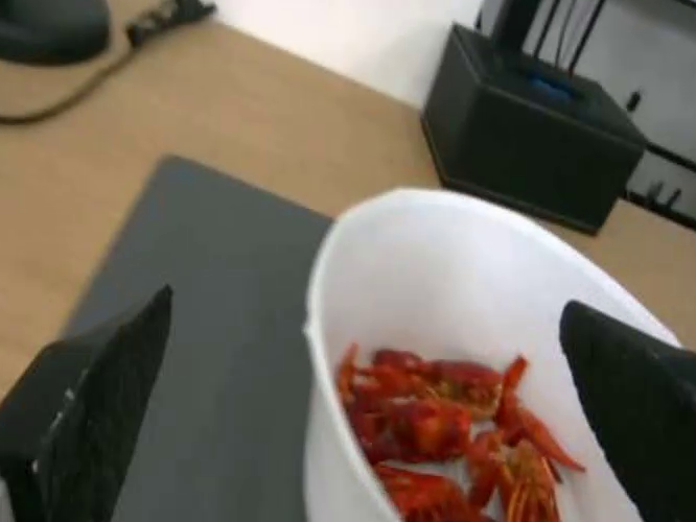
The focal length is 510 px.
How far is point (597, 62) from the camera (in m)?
2.695
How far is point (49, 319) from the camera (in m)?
0.305
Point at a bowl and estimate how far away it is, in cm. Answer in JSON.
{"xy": [432, 274], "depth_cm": 34.2}
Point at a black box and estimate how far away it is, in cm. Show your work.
Location: (526, 136)
Edge pixels: (429, 95), (627, 179)
Size in the image = sqrt((627 - 429)**2 + (179 - 95)**2) = 215 px
Actual size ~ 22.8 cm
Distance from the camera = focal length * actual size / size in the image = 510 * 22.8 / 215 = 54.1 cm
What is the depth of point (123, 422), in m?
0.108
